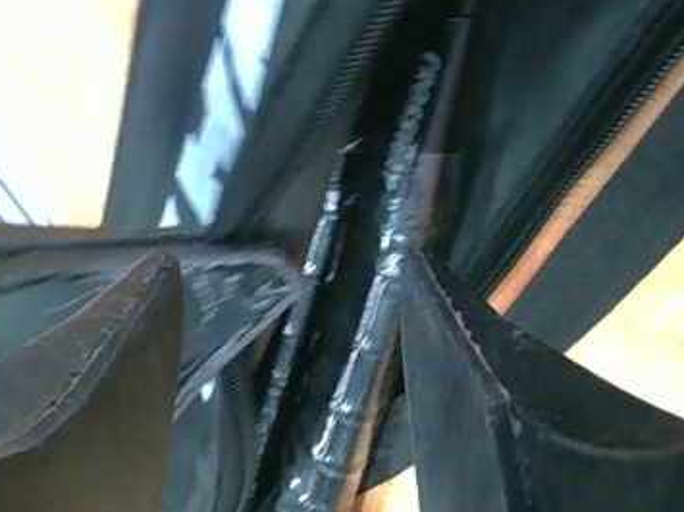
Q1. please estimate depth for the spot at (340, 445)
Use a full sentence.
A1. From the viewpoint of this photo, the spot at (340, 445) is 24.6 centimetres away.

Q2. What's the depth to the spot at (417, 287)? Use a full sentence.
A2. The depth of the spot at (417, 287) is 12.8 centimetres.

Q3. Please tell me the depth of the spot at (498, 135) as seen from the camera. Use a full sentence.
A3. The estimated depth of the spot at (498, 135) from the camera is 18.6 centimetres.

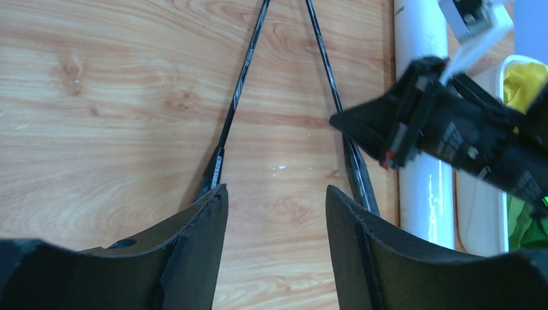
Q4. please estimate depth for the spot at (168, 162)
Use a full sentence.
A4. From the viewpoint of this photo, the spot at (168, 162) is 25.8 centimetres away.

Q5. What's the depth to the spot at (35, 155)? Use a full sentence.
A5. The depth of the spot at (35, 155) is 21.2 centimetres.

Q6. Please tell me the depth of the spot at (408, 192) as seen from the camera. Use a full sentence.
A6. The estimated depth of the spot at (408, 192) from the camera is 38.2 centimetres.

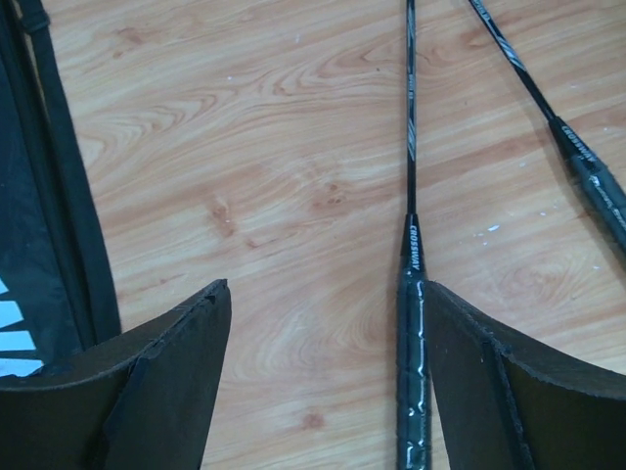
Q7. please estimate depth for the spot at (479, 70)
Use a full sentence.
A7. From the viewpoint of this photo, the spot at (479, 70) is 32.8 centimetres away.

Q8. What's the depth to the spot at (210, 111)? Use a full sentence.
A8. The depth of the spot at (210, 111) is 35.1 centimetres.

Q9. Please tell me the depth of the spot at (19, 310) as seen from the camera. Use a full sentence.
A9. The estimated depth of the spot at (19, 310) from the camera is 33.9 centimetres.

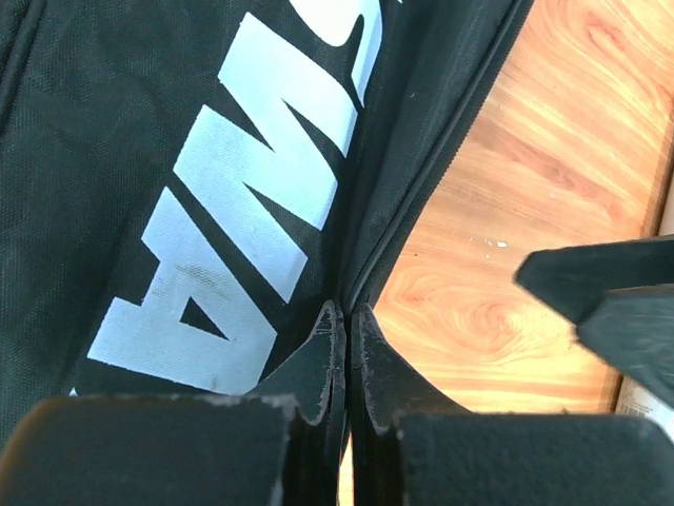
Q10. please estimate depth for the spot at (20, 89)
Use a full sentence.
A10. From the viewpoint of this photo, the spot at (20, 89) is 12.3 centimetres away.

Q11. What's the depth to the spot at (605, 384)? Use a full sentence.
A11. The depth of the spot at (605, 384) is 35.5 centimetres.

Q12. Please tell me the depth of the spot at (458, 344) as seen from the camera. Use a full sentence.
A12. The estimated depth of the spot at (458, 344) from the camera is 25.1 centimetres.

